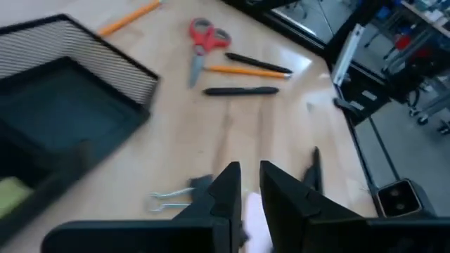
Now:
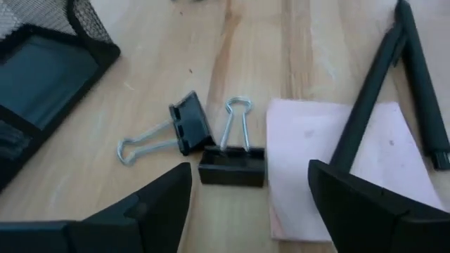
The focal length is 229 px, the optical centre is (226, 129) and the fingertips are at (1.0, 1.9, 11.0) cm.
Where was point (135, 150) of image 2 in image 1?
[164, 203]
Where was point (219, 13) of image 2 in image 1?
[220, 111]
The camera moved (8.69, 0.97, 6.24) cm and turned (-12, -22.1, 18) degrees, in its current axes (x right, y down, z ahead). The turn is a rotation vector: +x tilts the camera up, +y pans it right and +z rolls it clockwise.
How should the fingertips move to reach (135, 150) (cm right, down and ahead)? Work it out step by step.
Same point in image 1: (164, 203)
Lens distortion: small
Without the rotation = (164, 203) rotated by (12, 22.1, -18) degrees = (271, 153)
Shift in x = 271 - 135 = 136 px
Pixels from centre = 271 - 226 = 45 px
Depth = (focal length · move right - pixels from centre · move ahead) / shift = (229 · 8.69 - 45 · 6.24) / 136 = (1990.01 - 280.8) / 136 = 1709.21 / 136 = 12.6 cm
Right of the camera = (x - centre x) · depth / focal length = (135 - 226) · 12.6 / 229 = -5.0 cm
Down from the camera = (y - centre y) · depth / focal length = (150 - 129) · 12.6 / 229 = 1.2 cm
Offset = (right, down, depth) - fingertips = (-5.0, 1.2, 12.6) - (1.0, 1.9, 11.0) = (-6.0, -0.7, 1.6) cm
Between the fingers? no
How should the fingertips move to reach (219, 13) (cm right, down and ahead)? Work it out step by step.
Same point in image 1: (220, 111)
Lens distortion: small
Without the rotation = (220, 111) rotated by (12, 22.1, -18) degrees = (298, 47)
Shift in x = 298 - 219 = 79 px
Pixels from centre = 298 - 226 = 72 px
Depth = (focal length · move right - pixels from centre · move ahead) / shift = (229 · 8.69 - 72 · 6.24) / 79 = (1990.01 - 449.28) / 79 = 1540.73 / 79 = 19.5 cm
Right of the camera = (x - centre x) · depth / focal length = (219 - 226) · 19.5 / 229 = -0.6 cm
Down from the camera = (y - centre y) · depth / focal length = (13 - 129) · 19.5 / 229 = -9.9 cm
Offset = (right, down, depth) - fingertips = (-0.6, -9.9, 19.5) - (1.0, 1.9, 11.0) = (-1.6, -11.8, 8.5) cm
Between the fingers? no
